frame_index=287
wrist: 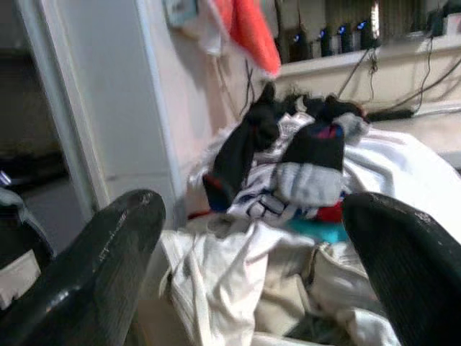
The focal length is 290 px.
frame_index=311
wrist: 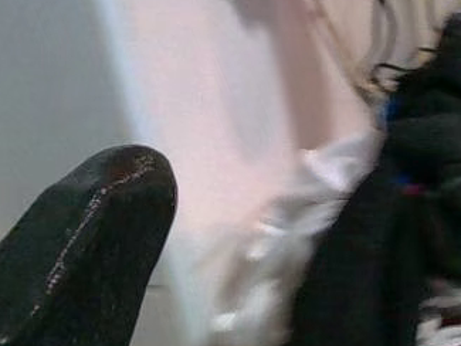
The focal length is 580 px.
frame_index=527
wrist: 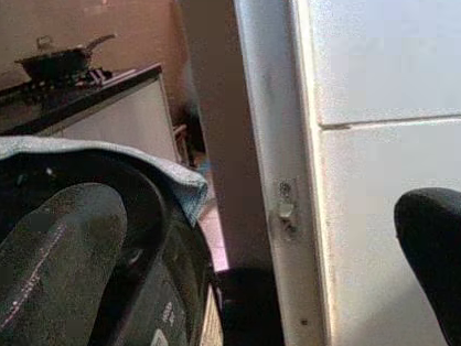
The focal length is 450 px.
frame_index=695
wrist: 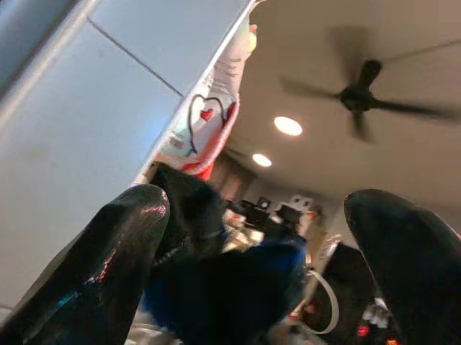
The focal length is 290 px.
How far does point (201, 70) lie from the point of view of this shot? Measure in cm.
35.2 cm
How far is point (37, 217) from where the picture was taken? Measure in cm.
29.0 cm
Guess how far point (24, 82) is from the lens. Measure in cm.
25.6 cm
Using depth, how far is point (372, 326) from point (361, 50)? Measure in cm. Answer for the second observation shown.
48.0 cm
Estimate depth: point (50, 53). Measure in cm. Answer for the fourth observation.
26.1 cm
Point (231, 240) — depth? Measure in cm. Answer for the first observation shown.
33.7 cm
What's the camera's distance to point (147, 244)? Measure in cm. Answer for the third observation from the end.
9.3 cm
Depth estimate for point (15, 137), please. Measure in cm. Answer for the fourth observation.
27.0 cm
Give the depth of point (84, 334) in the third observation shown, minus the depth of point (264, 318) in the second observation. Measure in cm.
-21.2 cm
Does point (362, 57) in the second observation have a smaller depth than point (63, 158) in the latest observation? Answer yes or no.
No
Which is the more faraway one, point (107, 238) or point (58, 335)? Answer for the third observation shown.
Point (107, 238)
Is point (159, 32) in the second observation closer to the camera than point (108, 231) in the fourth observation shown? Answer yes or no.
No
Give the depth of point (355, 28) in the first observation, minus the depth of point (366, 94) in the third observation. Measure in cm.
67.3 cm
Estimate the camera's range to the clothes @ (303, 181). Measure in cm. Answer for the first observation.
29.9 cm
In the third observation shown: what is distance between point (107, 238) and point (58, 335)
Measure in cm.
2.5 cm
